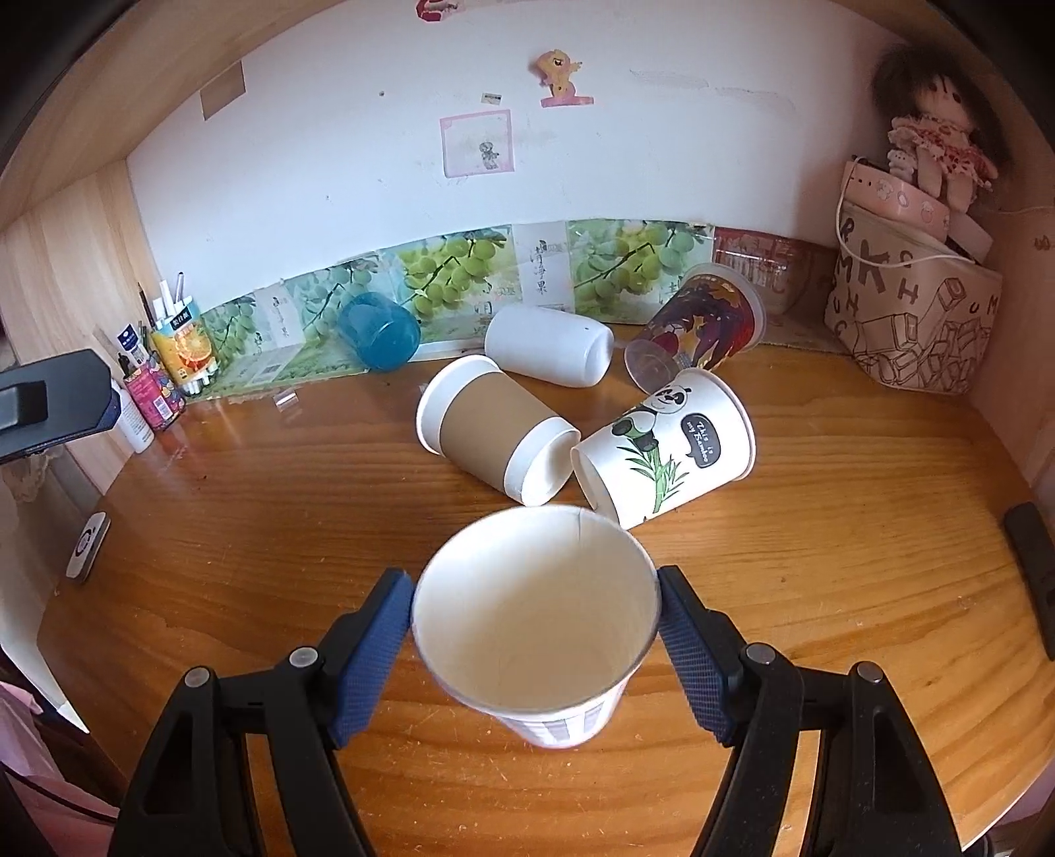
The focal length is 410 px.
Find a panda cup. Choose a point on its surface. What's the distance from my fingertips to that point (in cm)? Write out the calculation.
Where the fingertips would meet: at (537, 577), depth ≈ 12.9 cm
Panda cup: at (686, 442), depth ≈ 18.8 cm
Ahead = object depth − fingertip depth = 18.8 − 12.9 = 5.9 cm
Right of the fingertips ≈ 7.3 cm
Down from the fingertips ≈ -4.8 cm
Straight-line distance = √(ahead² + right² + down²) = √(5.9² + 7.3² + (-4.8)²) = 10.5 cm
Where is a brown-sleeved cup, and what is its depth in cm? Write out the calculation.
Location: (478, 418)
Edges: (431, 382), (561, 486)
Span in pixels = √((561 − 431)² + (486 − 382)²) = 166 px
Real span ≈ 9.7 cm
Depth = focal length × real span / span in pixels = 410 × 9.7 / 166 = 24.0 cm
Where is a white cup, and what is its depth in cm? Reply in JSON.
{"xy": [536, 611], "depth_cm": 13.6}
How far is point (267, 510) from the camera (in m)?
0.263
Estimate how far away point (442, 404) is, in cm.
22.6
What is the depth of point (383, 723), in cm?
15.6
